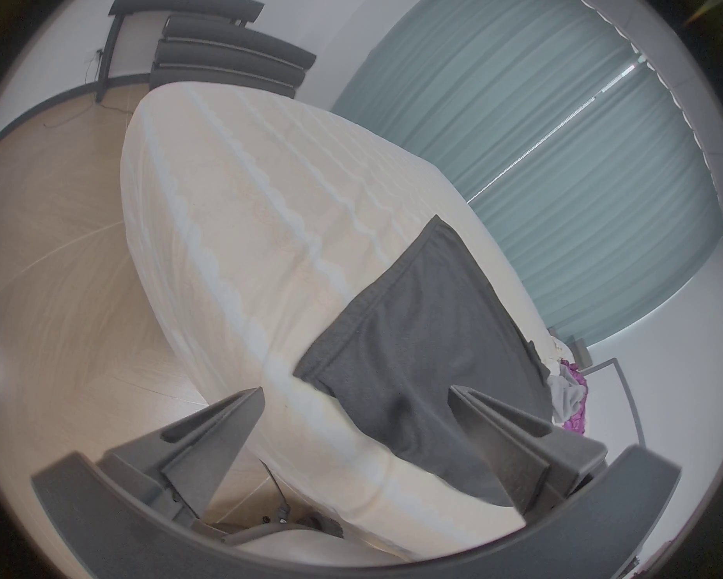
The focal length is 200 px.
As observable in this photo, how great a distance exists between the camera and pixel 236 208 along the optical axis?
5.18 inches

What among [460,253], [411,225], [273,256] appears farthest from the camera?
[460,253]

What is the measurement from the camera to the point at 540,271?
130.2 cm

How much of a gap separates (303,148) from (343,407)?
0.954ft

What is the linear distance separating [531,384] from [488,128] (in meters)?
1.707

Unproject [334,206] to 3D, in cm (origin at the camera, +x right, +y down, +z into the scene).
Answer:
(-2.7, -8.6, 19.9)

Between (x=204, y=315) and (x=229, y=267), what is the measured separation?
3.7cm

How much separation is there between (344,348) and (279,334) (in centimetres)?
4.3

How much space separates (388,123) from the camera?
1.489 metres

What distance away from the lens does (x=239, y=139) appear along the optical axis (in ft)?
0.538

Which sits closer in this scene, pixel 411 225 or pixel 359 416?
pixel 359 416

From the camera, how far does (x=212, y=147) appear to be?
0.140 metres

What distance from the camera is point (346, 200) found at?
0.718ft

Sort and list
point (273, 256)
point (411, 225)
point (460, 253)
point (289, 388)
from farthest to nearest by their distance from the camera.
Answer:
point (460, 253), point (411, 225), point (273, 256), point (289, 388)

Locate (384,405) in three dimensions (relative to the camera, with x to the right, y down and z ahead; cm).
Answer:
(1.5, 7.7, 12.2)

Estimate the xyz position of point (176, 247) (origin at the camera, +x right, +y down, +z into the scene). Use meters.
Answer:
(-0.133, -0.031, 0.112)

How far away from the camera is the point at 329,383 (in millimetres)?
113

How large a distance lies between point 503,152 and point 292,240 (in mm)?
1774

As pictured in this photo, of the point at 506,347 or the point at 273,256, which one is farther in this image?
the point at 506,347

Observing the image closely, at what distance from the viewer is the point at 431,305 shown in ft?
0.690

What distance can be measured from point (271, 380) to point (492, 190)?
1.785 meters

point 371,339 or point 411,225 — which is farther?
point 411,225

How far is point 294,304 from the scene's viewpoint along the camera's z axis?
127mm
